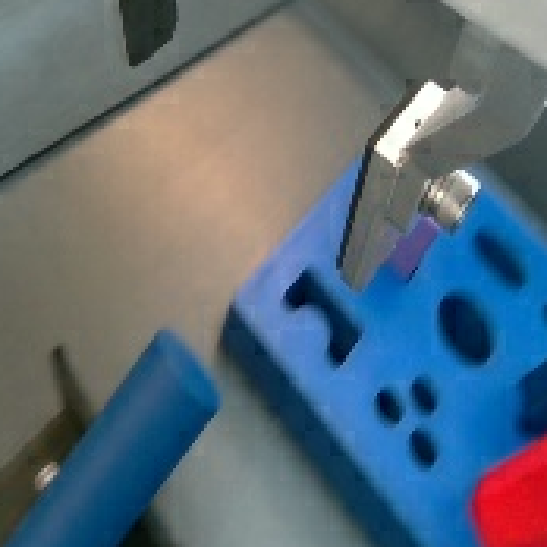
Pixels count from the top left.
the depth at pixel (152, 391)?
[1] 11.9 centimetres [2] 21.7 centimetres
2

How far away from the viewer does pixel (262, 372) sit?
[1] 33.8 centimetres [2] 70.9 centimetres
1

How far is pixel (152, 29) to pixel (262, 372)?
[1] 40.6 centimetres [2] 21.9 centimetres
2

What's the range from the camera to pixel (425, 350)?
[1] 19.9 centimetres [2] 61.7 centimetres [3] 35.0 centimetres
3

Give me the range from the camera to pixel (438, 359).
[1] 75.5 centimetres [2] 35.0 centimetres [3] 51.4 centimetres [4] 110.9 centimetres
2

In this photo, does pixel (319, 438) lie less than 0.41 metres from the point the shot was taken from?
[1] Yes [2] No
1

